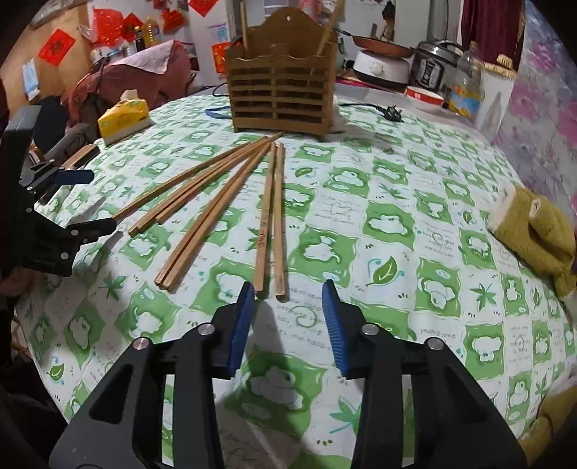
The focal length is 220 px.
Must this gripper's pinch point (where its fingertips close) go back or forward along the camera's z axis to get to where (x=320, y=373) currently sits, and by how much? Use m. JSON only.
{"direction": "back", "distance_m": 0.031}

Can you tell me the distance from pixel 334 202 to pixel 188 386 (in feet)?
0.56

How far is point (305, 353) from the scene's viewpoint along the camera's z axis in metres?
0.11

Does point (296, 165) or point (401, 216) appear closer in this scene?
point (401, 216)

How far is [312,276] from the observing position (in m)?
0.14

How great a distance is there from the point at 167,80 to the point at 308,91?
1.90 metres

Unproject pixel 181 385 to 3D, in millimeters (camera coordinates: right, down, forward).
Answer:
(-32, 45, 48)

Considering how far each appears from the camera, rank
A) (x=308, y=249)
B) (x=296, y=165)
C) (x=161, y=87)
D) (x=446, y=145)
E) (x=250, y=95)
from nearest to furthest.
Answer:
(x=308, y=249) → (x=296, y=165) → (x=250, y=95) → (x=446, y=145) → (x=161, y=87)

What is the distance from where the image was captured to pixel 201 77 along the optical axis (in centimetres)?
210.9

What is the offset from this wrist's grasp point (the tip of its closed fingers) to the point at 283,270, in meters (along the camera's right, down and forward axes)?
(-0.005, -0.011, 0.015)

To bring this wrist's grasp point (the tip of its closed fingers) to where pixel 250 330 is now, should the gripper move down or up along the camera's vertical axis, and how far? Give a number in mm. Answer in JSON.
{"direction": "down", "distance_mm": 20}

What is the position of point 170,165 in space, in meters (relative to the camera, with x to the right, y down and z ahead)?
(-0.152, -0.085, 0.246)

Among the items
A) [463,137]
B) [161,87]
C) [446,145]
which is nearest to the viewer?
[446,145]

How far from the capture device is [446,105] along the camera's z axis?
21.77 inches

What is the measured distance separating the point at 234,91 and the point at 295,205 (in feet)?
0.69

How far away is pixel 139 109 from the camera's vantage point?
33.8 cm

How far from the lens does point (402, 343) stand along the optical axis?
0.218 ft

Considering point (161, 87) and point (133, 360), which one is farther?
point (161, 87)

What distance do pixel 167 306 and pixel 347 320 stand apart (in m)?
0.11

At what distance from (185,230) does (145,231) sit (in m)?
0.04

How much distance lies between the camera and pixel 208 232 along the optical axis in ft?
0.56

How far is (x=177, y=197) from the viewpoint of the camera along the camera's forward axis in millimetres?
195

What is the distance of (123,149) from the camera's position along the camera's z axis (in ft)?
1.00

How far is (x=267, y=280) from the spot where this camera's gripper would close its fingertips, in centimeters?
1.9

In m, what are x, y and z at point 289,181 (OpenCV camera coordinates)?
(0.000, -0.049, 0.214)

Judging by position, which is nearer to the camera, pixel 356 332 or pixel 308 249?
pixel 356 332

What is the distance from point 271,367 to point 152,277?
0.344ft
